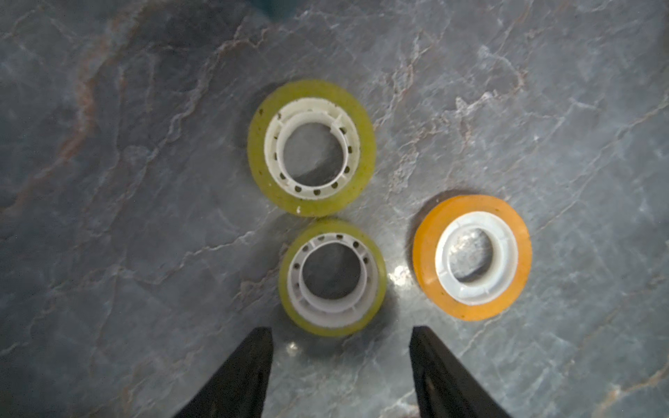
sensor-to-point [152, 256] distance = 4.0 in
the orange roll at [473, 258] vs point [287, 113] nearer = point [287, 113]
point [590, 278] camera range = 4.7 in
point [264, 51] depth (from camera) = 4.0 in
camera depth of point [558, 377] = 4.8 in
